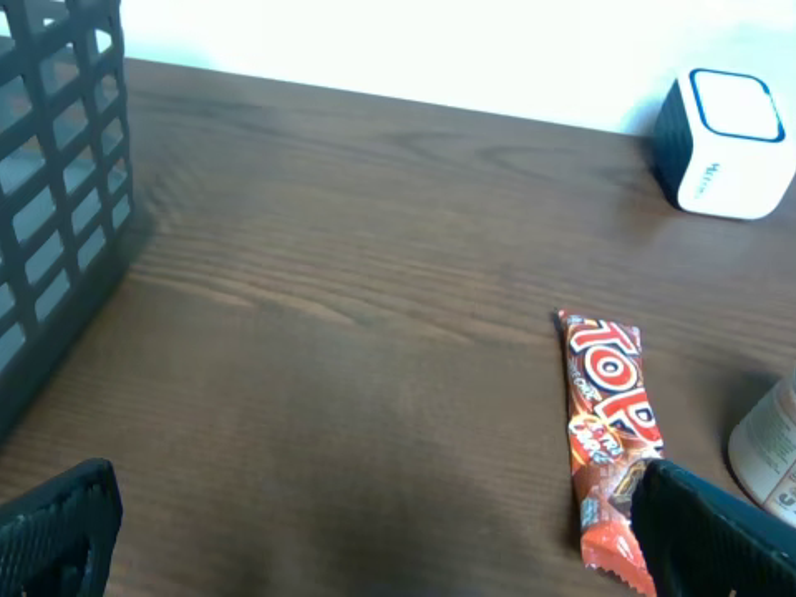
Along the approach axis only, how far from the fingertips to the red-orange snack packet (centimeters)? -> 14.2 centimeters
What is the lateral distance, with direction, from the gripper tips to the red-orange snack packet (centimeters)? -> right 12.1 centimeters
